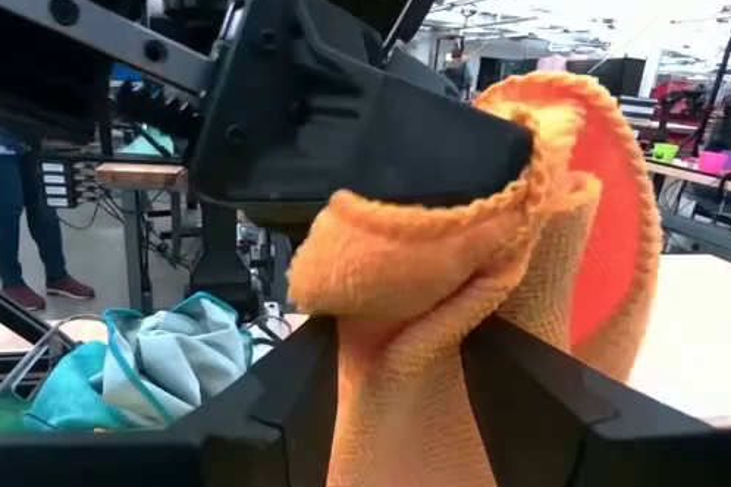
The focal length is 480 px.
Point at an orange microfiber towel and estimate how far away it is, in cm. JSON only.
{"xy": [539, 255], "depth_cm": 9.5}
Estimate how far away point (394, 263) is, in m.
0.092
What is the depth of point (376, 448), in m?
0.111
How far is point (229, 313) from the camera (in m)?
0.534
